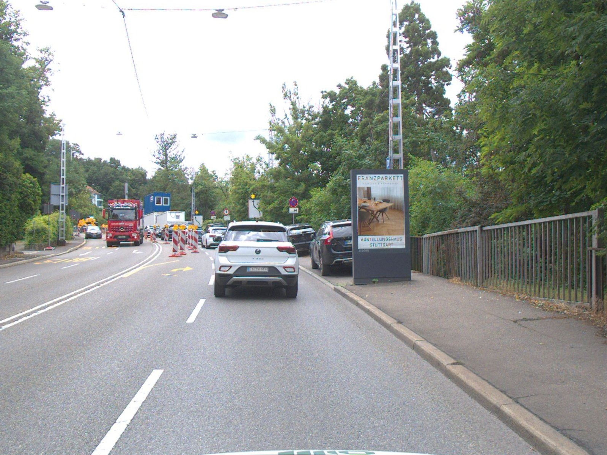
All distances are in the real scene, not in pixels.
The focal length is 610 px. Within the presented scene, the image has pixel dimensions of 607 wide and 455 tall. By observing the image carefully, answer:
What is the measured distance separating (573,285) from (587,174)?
8.24ft

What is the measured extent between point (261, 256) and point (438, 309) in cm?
370

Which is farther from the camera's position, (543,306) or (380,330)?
(543,306)

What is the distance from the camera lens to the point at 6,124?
27.6 m

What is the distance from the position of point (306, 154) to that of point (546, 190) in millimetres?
34032

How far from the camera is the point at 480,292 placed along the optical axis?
11.8 m

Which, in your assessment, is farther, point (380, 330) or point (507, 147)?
point (507, 147)

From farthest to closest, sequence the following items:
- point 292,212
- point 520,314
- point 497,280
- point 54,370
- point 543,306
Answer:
point 292,212 > point 497,280 > point 543,306 > point 520,314 > point 54,370

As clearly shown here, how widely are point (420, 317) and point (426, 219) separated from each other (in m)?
15.5

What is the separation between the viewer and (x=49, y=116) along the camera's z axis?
2757 inches

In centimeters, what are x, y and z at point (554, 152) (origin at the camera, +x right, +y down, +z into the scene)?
(304, -87, 744)

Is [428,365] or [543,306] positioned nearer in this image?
[428,365]

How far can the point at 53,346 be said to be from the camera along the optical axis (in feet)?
25.2

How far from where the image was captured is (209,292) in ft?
44.3

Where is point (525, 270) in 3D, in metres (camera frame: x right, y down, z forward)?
(4.02, 0.75, 11.14)

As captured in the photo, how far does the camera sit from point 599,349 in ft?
21.9

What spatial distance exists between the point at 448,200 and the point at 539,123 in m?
15.7

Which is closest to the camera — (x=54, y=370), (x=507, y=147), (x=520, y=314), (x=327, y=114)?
(x=54, y=370)

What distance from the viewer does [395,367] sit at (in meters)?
6.78

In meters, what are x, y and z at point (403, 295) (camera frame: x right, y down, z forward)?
(1.95, 1.27, 11.94)

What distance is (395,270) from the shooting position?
1472 centimetres

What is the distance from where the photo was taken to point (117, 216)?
48.4 meters

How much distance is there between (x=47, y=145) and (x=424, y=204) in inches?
2219
